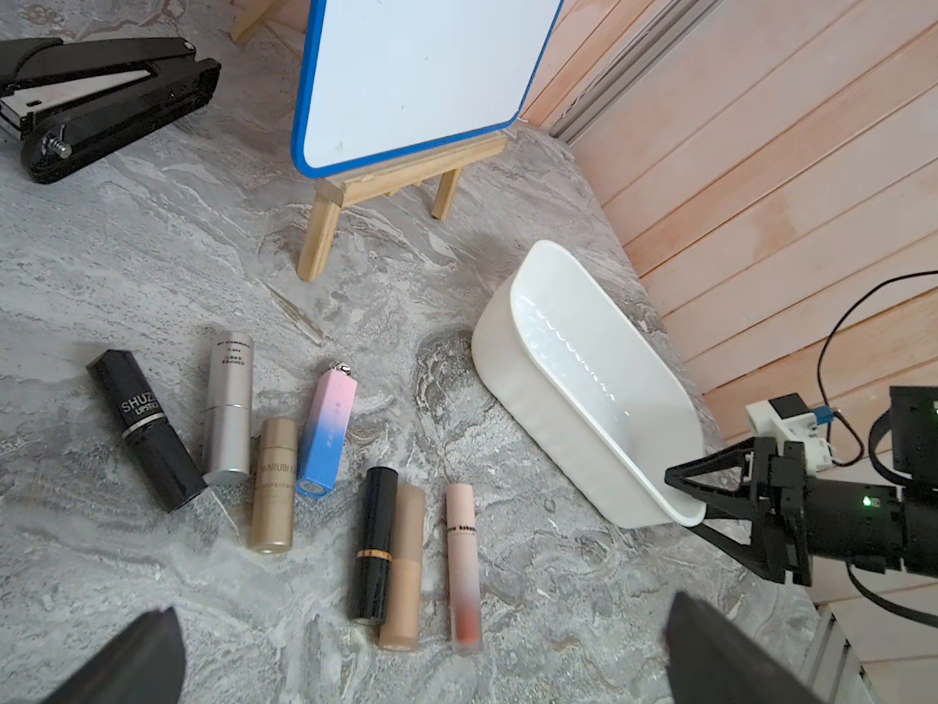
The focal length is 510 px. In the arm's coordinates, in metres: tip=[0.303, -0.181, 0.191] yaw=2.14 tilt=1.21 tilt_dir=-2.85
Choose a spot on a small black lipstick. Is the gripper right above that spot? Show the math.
Small black lipstick: at (149, 436)
Where the gripper would land: (171, 697)
Gap right in the image ≈ -0.040 m
Gap up in the image ≈ 0.091 m
Image right, in the arm's axes = (cos(yaw), sin(yaw)) = (cos(2.14), sin(2.14)) = (-0.539, 0.842)
Image up, in the arm's axes = (-sin(yaw), cos(yaw)) = (-0.842, -0.539)
Move = gap right · image right + gap up · image up = -0.040 · (-0.539, 0.842) + 0.091 · (-0.842, -0.539) = (-0.055, -0.083) m
Goal = tip + move = (0.303, -0.181) + (-0.055, -0.083) = (0.248, -0.264) m
Distance to move = √((-0.055)² + (-0.083)²) = 0.100 m
Lined up (within 0.02 m)? 0.100 ≥ 0.02, so no
